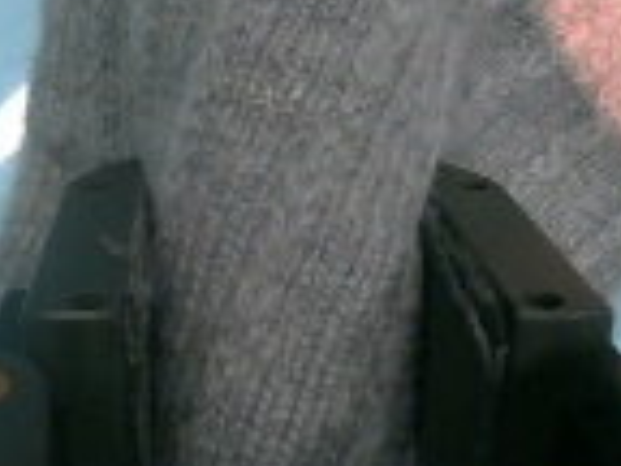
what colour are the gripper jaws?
black

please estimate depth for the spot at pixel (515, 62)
11.5 cm.

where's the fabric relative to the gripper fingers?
It's between the two fingers and extends out past them on both sides.

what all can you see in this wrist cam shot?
Two gripper fingers, some knitted fabric, and bits of blue, white and pinkish-red at the edges.

